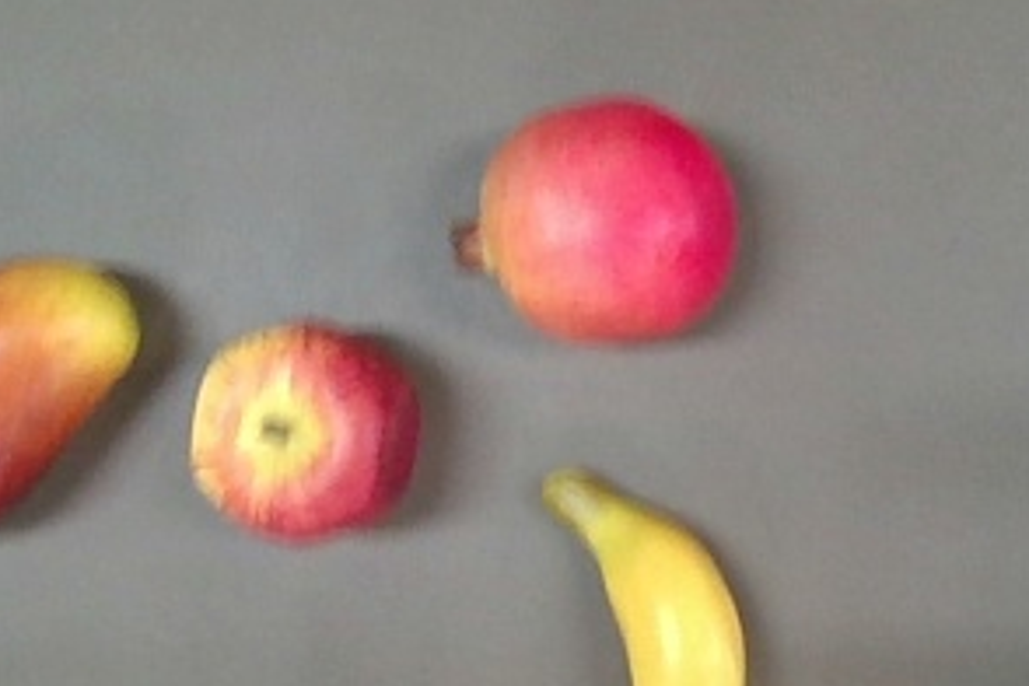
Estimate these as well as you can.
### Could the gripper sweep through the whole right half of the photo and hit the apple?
no

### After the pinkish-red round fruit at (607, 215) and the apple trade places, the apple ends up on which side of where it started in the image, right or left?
right

